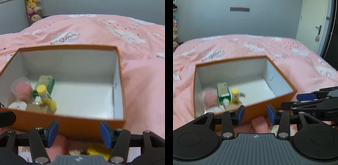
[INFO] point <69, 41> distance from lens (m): 0.625
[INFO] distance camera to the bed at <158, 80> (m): 0.264
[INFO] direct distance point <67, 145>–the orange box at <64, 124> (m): 0.073
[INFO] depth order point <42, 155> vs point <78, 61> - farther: point <78, 61>
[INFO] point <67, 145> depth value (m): 0.251
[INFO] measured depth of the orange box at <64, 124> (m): 0.213
